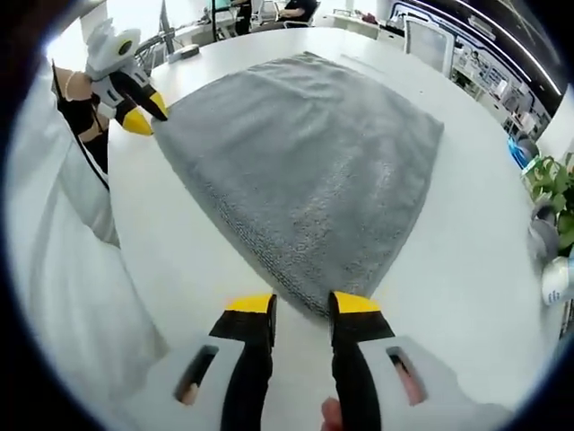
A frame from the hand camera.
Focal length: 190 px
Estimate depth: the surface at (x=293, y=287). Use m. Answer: The range from the camera to the surface at (x=293, y=287) is 0.123 m.
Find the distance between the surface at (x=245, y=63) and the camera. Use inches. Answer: Seen from the camera, the surface at (x=245, y=63) lies at a depth of 11.9 in.
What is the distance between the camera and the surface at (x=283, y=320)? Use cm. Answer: Along the camera's viewing axis, the surface at (x=283, y=320) is 11.4 cm out.
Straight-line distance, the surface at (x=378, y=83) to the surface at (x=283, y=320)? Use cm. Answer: The actual distance between the surface at (x=378, y=83) and the surface at (x=283, y=320) is close to 38.5 cm.
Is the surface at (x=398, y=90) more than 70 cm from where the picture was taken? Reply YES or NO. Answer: NO.
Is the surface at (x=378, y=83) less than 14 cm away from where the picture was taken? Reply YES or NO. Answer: NO.
